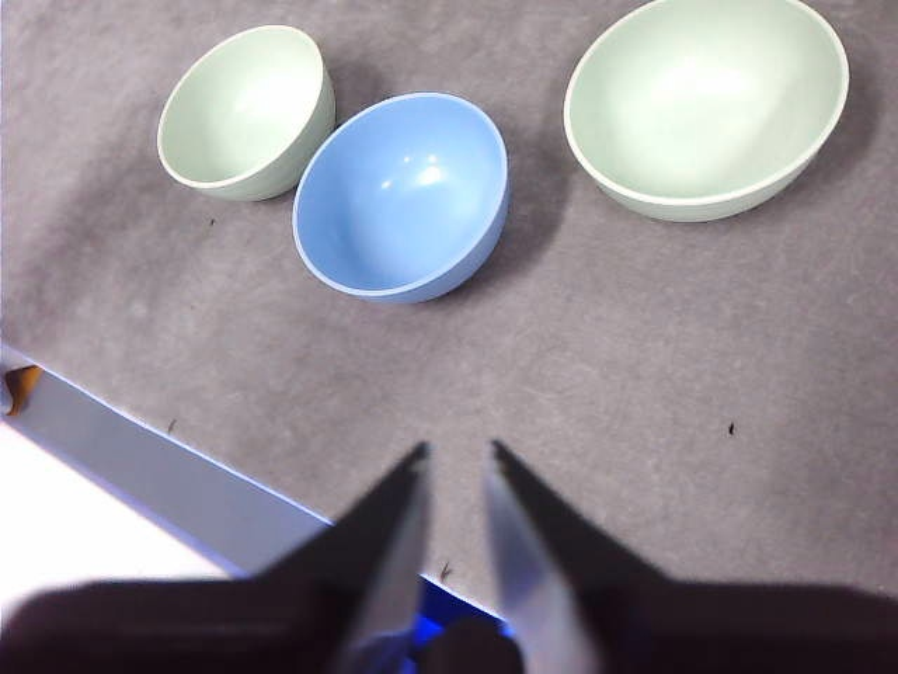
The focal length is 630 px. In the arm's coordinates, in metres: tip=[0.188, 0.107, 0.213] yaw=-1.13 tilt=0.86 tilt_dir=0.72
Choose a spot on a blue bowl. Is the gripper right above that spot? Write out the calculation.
Blue bowl: pixel (400, 198)
Where the gripper would land: (583, 564)
Offset right in the picture ≈ -0.103 m
Offset up in the picture ≈ 0.233 m
Picture right, in the arm's axes = (cos(yaw), sin(yaw)) = (cos(-1.13), sin(-1.13)) = (0.427, -0.904)
Picture up, in the arm's axes = (-sin(yaw), cos(yaw)) = (0.904, 0.427)
Move = offset right * picture right + offset up * picture up = -0.103 * (0.427, -0.904) + 0.233 * (0.904, 0.427) = (0.167, 0.193) m
Target = tip + move = (0.188, 0.107) + (0.167, 0.193) = (0.355, 0.300) m
Length of the move = sqrt(0.167^2 + 0.193^2) = 0.255 m
Lined up (within 0.02 m)? 0.255 >= 0.02, so no
